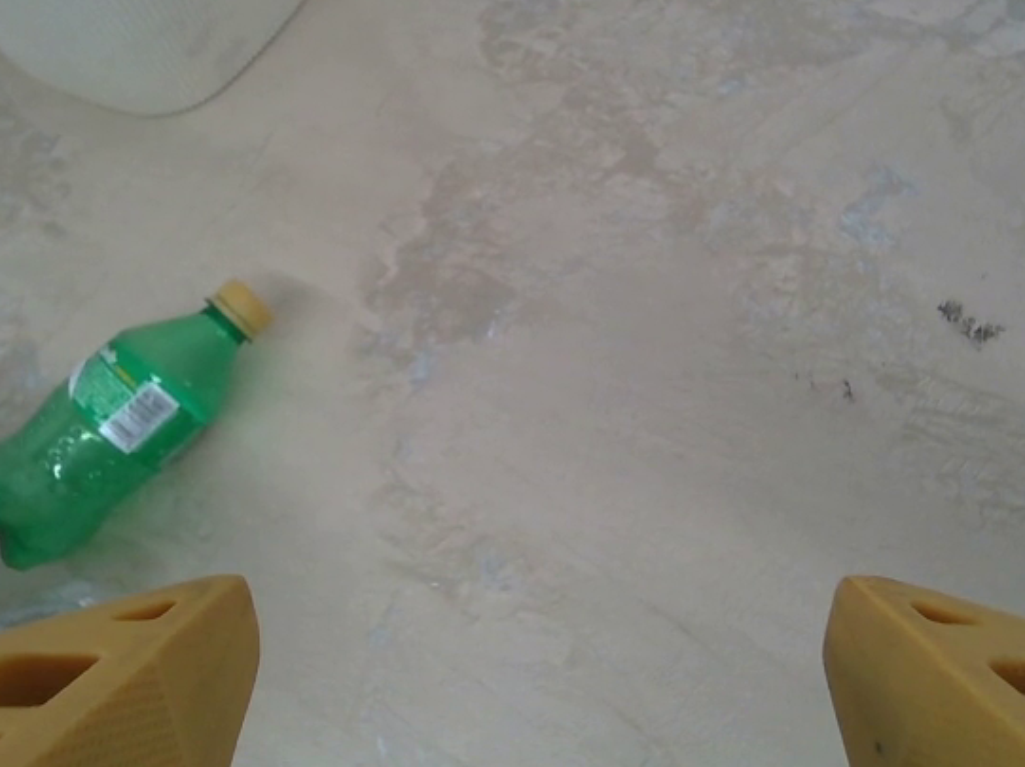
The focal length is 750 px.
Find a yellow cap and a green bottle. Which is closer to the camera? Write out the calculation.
Yellow cap: at (233, 298), depth: about 37.6 cm
Green bottle: at (40, 489), depth: about 32.4 cm
Depths: 32.4 < 37.6
Answer: green bottle
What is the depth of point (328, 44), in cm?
51.3
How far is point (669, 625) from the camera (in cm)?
32.6
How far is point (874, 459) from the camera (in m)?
0.35
